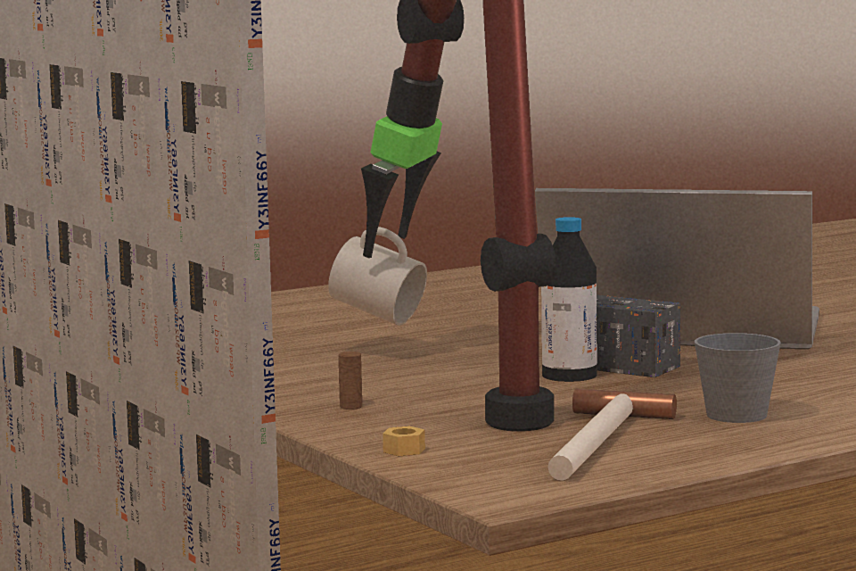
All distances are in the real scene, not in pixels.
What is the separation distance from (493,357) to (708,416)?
0.392m

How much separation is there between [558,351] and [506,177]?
0.319m

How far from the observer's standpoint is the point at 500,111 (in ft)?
6.670

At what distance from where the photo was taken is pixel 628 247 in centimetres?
242.1

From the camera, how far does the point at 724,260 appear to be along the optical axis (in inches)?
94.48

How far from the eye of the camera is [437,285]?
2.929m

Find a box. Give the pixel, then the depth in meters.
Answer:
[637,335], 2.301 meters

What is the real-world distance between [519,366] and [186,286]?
19.76 inches

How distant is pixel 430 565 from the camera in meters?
4.514

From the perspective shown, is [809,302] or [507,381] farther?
[809,302]

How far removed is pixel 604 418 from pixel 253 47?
657 millimetres

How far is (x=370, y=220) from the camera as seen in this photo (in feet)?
7.682

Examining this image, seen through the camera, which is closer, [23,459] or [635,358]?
[23,459]

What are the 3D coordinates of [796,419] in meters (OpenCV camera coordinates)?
(0.396, 0.144, 2.090)

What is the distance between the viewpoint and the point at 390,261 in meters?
2.388

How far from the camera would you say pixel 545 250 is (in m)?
2.050

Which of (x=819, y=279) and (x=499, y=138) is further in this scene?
(x=819, y=279)

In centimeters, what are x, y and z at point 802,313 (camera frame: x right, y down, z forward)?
(46.3, 3.5, 241.2)

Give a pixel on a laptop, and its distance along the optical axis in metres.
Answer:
(700, 254), 2.404 metres
